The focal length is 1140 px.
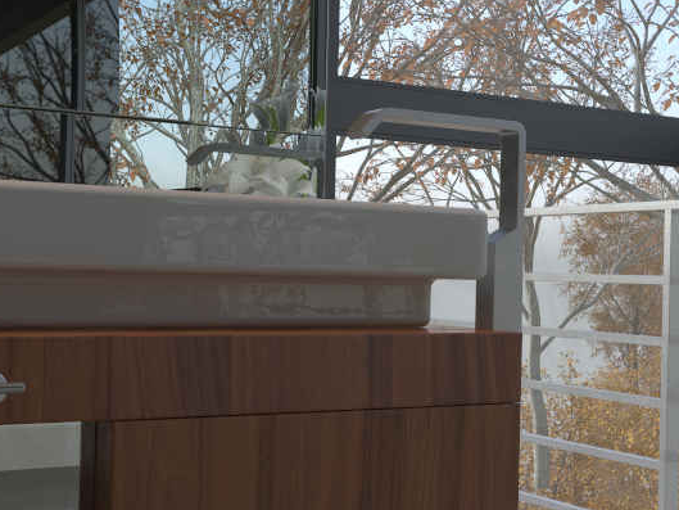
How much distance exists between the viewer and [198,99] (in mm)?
1646

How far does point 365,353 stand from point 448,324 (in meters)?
6.28

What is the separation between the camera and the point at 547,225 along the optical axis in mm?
4515

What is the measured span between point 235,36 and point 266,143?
163 millimetres

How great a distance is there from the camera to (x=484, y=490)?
1329mm

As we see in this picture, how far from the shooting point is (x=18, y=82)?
149cm

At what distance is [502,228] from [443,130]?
33 centimetres

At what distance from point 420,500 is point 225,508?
0.24m

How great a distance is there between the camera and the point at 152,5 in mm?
1589

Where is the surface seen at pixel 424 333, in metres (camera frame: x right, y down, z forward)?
(0.09, 0.09, 1.28)

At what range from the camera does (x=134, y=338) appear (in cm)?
110

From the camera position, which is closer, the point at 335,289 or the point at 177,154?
the point at 335,289

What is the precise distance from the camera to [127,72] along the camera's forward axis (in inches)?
61.8

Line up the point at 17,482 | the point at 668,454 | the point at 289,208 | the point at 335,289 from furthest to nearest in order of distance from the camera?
the point at 668,454
the point at 335,289
the point at 289,208
the point at 17,482

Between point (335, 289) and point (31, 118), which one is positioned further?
point (31, 118)

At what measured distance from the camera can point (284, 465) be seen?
1.19 meters

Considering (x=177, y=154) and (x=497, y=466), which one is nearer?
(x=497, y=466)

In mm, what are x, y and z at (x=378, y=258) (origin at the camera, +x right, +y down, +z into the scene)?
(44, 5, 1324)

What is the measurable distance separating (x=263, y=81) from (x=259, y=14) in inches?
3.9

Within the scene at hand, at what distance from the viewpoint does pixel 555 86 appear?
45.6ft

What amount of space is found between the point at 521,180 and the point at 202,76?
482 mm

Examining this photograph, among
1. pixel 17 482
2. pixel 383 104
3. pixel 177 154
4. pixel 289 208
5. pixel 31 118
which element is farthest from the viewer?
pixel 383 104

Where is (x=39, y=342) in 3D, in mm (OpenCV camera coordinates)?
(-281, 82, 1056)
